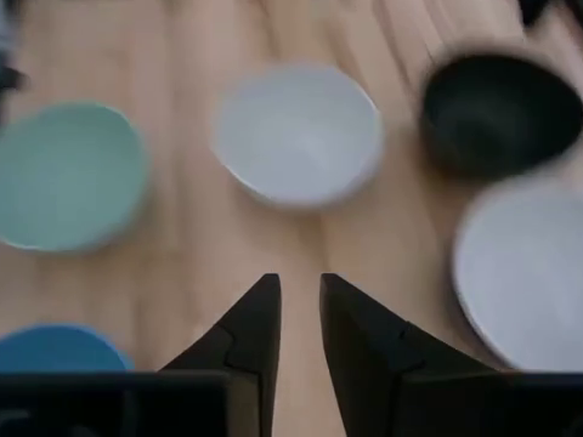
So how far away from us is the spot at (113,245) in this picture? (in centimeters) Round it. Approximately 38 cm.
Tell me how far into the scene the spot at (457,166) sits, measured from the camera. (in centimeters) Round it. Approximately 36 cm.
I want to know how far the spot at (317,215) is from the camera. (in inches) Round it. Approximately 16 in.
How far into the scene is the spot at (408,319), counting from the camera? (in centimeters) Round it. Approximately 36 cm.
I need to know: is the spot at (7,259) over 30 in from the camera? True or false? False.
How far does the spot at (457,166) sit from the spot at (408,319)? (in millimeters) Approximately 145 mm.
